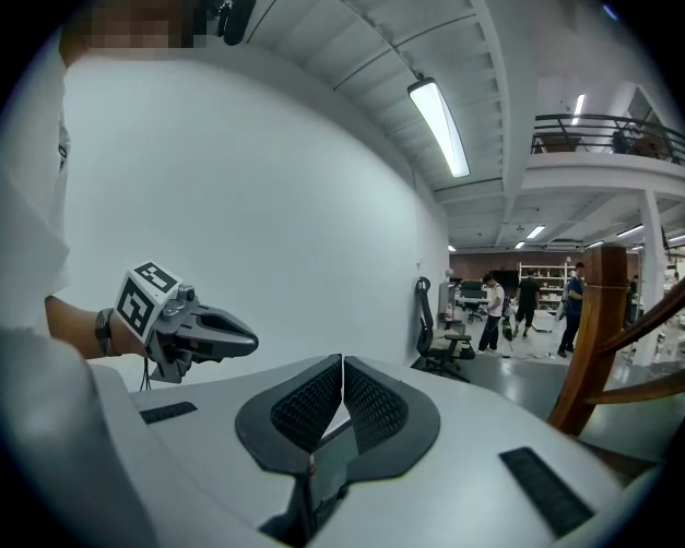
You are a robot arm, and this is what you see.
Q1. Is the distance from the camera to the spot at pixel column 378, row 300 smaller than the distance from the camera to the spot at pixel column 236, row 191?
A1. no

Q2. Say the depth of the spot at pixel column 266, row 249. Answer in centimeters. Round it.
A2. 63 cm

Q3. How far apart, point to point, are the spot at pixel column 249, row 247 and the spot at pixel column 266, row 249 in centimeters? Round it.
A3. 7 cm

